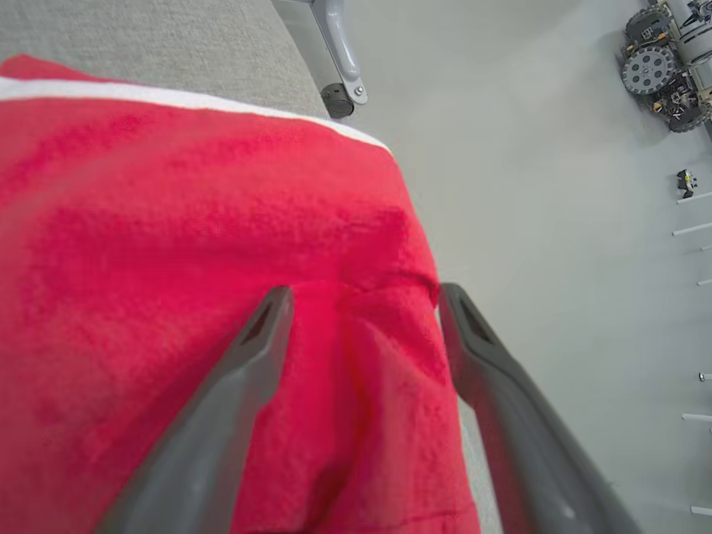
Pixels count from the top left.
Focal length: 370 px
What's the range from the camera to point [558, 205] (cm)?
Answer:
The camera sees point [558, 205] at a depth of 123 cm.
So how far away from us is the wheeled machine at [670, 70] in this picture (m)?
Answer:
The distance between the lens and the wheeled machine at [670, 70] is 1.64 m.
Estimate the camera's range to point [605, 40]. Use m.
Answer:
Seen from the camera, point [605, 40] lies at a depth of 1.87 m.
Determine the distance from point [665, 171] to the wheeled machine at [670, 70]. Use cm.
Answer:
The segment joining point [665, 171] and the wheeled machine at [670, 70] has a length of 50 cm.
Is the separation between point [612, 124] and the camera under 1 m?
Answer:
Nope.
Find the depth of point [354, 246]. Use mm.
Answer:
The distance between the lens and point [354, 246] is 149 mm.
